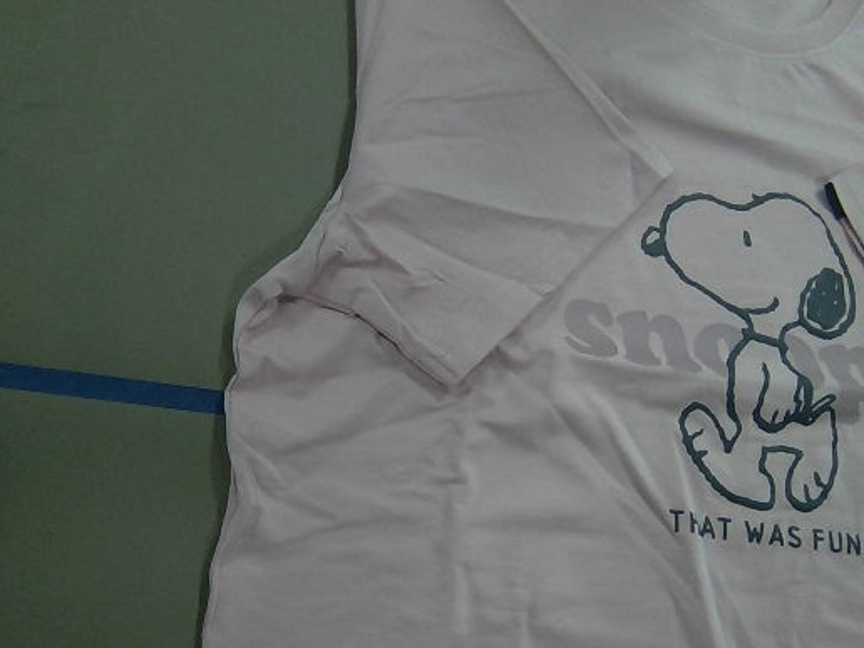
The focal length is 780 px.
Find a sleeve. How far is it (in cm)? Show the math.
Position in the image: (494, 166)
Edge pixels: (357, 99), (550, 292)
Apparent size = √((550 - 357)² + (292 - 99)²) = 273 px
True size ≈ 12.8 cm
Distance from the camera = focal length × true size / apparent size = 780 × 12.8 / 273 = 36.6 cm
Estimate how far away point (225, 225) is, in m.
0.337
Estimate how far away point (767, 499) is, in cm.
36.6
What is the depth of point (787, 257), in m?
0.404
